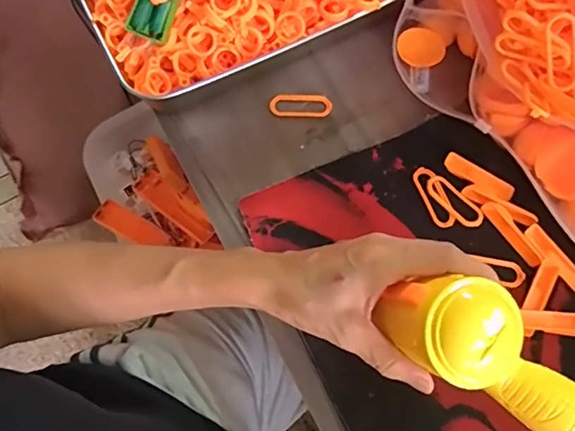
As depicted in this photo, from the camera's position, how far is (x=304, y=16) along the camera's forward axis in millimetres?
423

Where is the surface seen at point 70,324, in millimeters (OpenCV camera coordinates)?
(-153, 77, 360)

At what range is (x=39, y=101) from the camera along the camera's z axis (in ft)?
2.84

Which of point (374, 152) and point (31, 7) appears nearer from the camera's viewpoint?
point (374, 152)

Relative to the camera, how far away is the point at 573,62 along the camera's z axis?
0.36 meters

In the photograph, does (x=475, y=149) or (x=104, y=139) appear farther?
(x=104, y=139)

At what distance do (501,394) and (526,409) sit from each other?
1.4 centimetres

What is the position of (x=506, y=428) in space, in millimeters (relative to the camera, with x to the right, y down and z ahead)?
(162, 158, 378)

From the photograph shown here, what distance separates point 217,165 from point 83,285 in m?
0.16

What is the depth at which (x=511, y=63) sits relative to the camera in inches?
15.14

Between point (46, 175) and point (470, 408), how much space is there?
826 millimetres

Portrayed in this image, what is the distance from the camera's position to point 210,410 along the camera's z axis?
0.48 m

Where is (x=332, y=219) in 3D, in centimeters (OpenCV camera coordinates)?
(3.7, 0.3, 42.8)

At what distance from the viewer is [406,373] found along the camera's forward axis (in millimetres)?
304

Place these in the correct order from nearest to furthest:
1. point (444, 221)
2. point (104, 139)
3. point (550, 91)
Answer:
point (550, 91)
point (444, 221)
point (104, 139)

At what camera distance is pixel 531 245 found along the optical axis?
41.3 cm

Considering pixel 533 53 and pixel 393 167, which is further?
pixel 393 167

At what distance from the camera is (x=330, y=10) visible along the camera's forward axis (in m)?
0.43

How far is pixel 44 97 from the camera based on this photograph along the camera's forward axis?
86.2 centimetres

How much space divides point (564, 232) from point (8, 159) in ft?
2.80

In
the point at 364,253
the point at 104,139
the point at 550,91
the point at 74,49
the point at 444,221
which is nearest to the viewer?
the point at 364,253

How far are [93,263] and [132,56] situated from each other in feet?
0.59

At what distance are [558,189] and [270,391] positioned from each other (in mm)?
329
